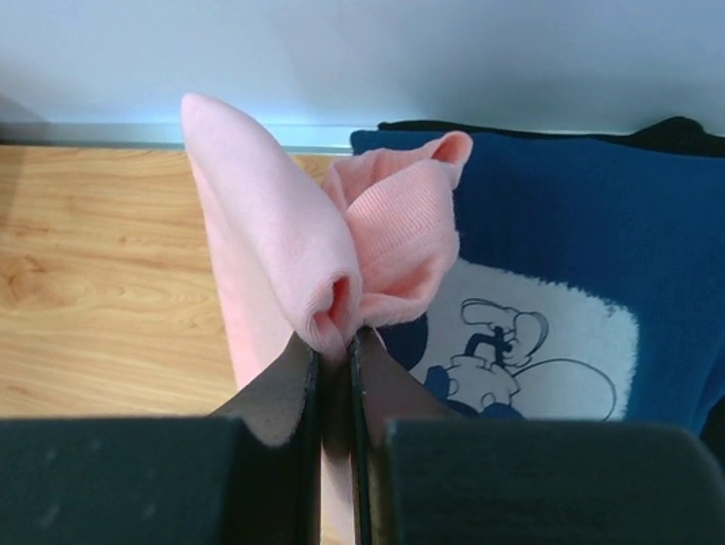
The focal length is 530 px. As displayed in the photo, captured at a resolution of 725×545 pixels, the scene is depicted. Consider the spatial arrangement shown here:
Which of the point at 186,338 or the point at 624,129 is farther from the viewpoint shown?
the point at 186,338

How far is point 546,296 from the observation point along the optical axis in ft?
0.99

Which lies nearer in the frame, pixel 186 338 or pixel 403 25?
pixel 403 25

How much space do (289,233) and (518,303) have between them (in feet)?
0.69

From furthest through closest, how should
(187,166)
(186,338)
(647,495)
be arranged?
(187,166) > (186,338) > (647,495)

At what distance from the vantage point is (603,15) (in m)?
0.30

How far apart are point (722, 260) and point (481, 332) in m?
0.13

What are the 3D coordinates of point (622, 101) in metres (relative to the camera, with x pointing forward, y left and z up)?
(0.380, -0.188, 0.124)

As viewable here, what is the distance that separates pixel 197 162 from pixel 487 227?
20.0 centimetres

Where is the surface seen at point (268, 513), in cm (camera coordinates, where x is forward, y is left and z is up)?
(4.9, 0.9, -2.2)

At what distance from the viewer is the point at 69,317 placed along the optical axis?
514 millimetres

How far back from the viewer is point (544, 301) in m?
0.30

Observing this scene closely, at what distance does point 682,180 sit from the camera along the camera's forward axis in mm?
293

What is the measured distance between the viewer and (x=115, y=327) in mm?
499

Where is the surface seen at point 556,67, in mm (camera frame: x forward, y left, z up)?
(351, -130, 138)

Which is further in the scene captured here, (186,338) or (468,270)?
(186,338)

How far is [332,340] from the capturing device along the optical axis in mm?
116

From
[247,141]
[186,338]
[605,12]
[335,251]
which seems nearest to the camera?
[335,251]

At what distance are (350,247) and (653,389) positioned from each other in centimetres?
24.0

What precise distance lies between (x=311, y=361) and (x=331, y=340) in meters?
0.01

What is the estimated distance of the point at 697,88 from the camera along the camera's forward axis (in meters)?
0.35

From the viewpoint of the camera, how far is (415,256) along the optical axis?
133 millimetres

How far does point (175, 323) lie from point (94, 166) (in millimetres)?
207
